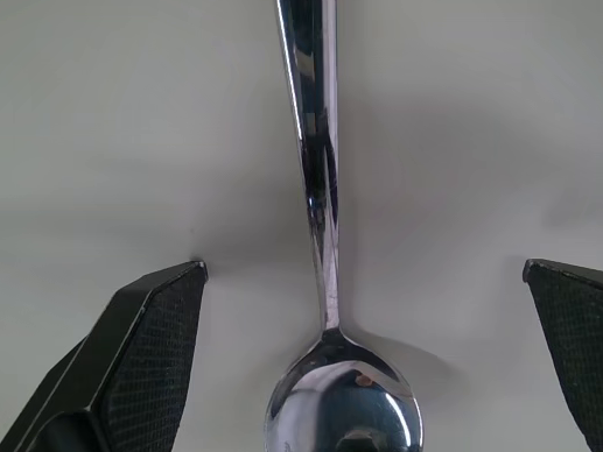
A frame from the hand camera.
Range to the surface at (142, 141)? Use a full sentence.
=> Seen from the camera, the surface at (142, 141) lies at a depth of 89 millimeters.
Camera-to-surface at (483, 318) range? Use a full sentence.
=> The surface at (483, 318) appears at a camera distance of 121 millimeters.
What distance is the surface at (177, 375) from the camera at? Use a full sentence.
=> The z-distance from the camera to the surface at (177, 375) is 81 millimeters.
distance from camera to the metal spoon located at (327, 348)? Use a full sentence.
=> The metal spoon located at (327, 348) has a depth from the camera of 114 millimeters.
Give me the direct distance from the surface at (483, 318) to the metal spoon located at (327, 348). Use a full sentence.
=> The estimated distance from the metal spoon located at (327, 348) to the surface at (483, 318) is 42 millimeters.
